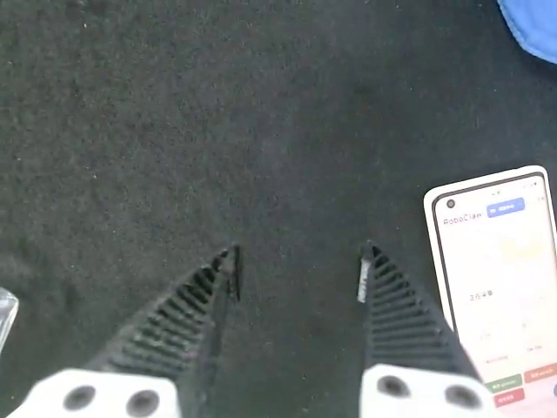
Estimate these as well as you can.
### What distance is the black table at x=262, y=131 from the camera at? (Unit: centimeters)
21.5 cm

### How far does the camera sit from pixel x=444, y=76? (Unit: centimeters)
22.4 cm

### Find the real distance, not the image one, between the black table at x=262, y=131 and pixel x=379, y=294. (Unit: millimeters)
131 mm

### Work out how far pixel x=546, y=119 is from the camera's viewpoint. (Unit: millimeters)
231 mm

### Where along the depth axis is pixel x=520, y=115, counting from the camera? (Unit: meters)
0.230 m

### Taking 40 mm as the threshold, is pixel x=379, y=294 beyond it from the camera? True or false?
true

